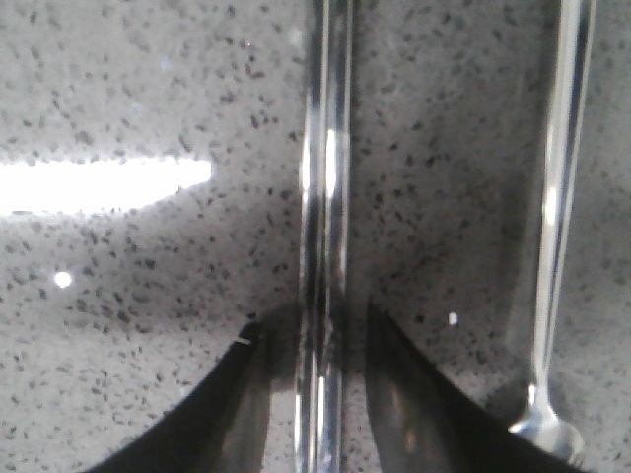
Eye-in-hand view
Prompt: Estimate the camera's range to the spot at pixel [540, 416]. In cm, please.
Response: 13.8

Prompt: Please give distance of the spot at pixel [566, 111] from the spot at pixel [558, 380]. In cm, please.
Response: 7.5

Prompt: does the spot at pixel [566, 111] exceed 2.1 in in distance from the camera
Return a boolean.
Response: True

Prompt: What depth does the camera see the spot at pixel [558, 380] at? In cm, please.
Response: 13.7

